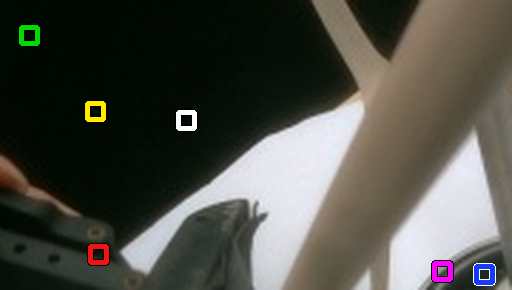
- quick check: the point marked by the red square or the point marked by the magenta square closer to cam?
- the point marked by the red square
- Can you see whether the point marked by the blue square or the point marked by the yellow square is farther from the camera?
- the point marked by the yellow square
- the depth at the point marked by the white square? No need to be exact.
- 43 inches
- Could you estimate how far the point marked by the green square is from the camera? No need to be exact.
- 40 inches
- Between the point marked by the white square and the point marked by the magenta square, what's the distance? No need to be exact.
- 31 inches
